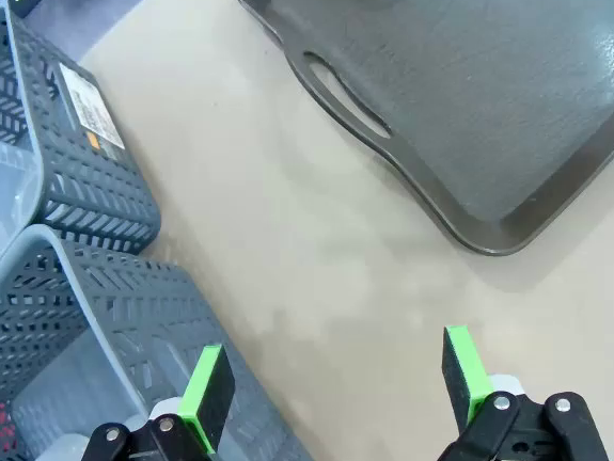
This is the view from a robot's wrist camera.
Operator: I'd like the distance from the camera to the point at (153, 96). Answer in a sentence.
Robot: The estimated depth of the point at (153, 96) from the camera is 29.5cm.
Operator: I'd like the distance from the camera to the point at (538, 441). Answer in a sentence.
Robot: The estimated depth of the point at (538, 441) from the camera is 8.0cm.
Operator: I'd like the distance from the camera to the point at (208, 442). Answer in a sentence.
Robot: The estimated depth of the point at (208, 442) from the camera is 10.8cm.
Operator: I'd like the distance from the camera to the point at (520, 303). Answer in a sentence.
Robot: The estimated depth of the point at (520, 303) from the camera is 21.9cm.
